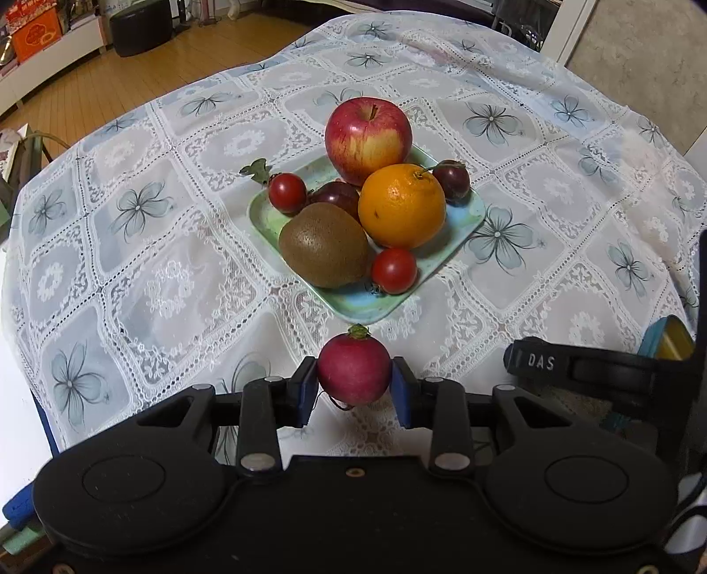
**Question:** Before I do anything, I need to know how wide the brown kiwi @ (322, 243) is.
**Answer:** Approx. 6.1 cm

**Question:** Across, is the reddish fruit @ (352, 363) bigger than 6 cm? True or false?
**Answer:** False

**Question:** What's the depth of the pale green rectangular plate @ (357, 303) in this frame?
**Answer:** Approx. 23.7 cm

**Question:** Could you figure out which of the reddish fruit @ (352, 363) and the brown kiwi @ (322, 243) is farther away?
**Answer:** The brown kiwi

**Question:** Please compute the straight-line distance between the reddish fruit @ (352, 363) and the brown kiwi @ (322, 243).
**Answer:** Approx. 10.0 cm

